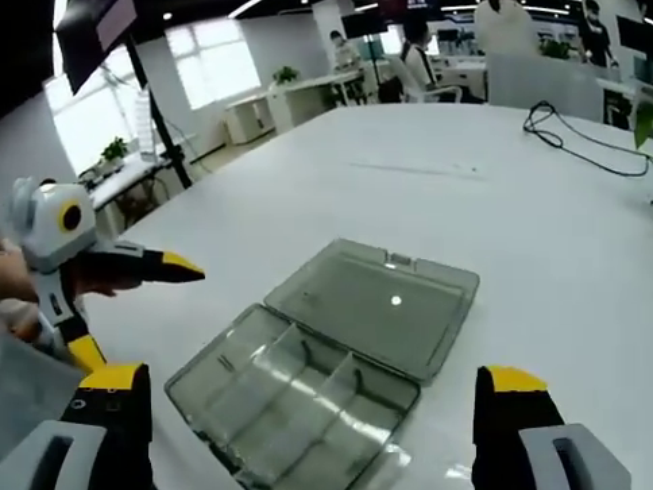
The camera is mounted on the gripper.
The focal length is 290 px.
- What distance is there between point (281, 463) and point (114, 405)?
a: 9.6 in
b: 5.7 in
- b
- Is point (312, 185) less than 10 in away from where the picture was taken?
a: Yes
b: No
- b
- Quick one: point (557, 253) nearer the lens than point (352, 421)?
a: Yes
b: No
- b
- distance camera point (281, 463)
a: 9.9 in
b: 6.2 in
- b
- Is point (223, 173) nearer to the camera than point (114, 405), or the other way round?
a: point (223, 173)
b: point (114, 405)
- b
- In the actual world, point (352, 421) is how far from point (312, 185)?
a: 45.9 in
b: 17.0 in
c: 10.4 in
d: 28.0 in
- b
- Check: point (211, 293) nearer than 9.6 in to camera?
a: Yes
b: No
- b
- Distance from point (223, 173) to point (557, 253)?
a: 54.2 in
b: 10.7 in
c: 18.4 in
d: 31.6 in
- d
